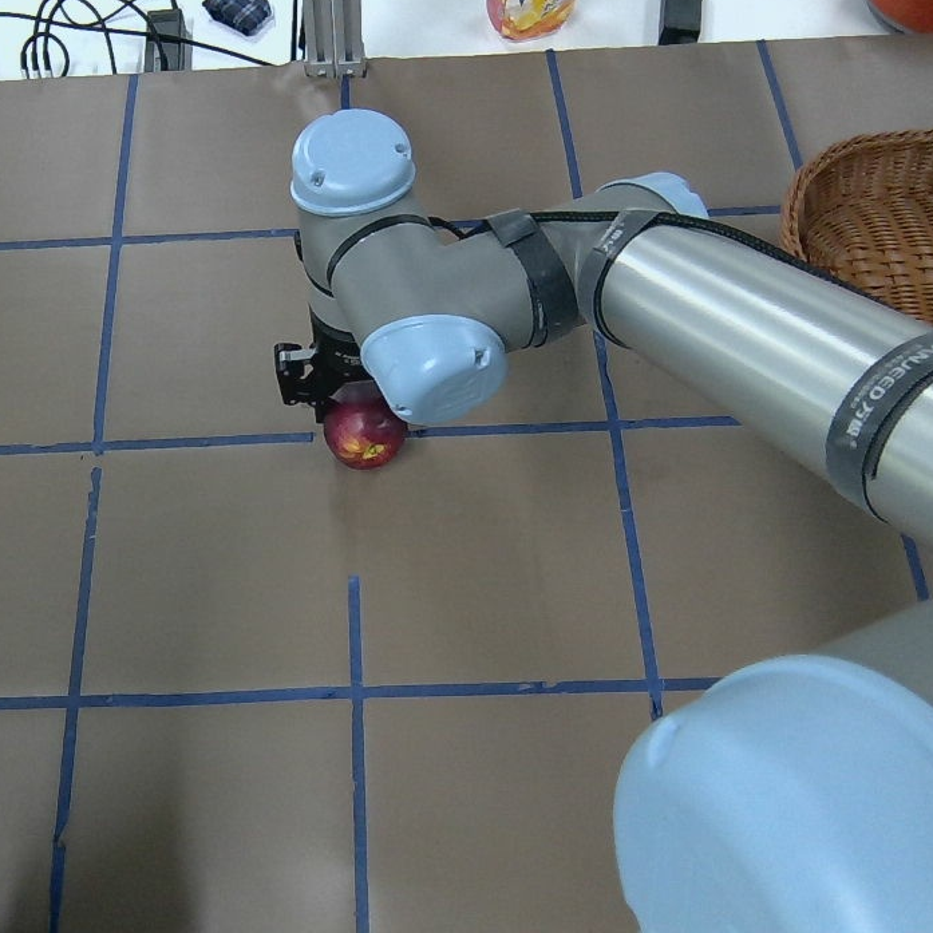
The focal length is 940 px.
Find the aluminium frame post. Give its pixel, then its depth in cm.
(333, 42), 102.6 cm
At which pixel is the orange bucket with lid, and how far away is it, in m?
(917, 0), 1.105 m
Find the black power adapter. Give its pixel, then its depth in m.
(680, 20), 1.154 m
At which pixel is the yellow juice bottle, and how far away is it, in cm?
(522, 4), 114.6 cm
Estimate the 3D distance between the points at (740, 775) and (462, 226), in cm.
82.5
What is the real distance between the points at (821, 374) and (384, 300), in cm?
23.9
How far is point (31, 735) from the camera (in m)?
0.78
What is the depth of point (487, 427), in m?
0.88
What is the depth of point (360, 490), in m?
0.86
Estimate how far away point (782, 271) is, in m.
0.44
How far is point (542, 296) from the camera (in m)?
0.55
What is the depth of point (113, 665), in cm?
80.2
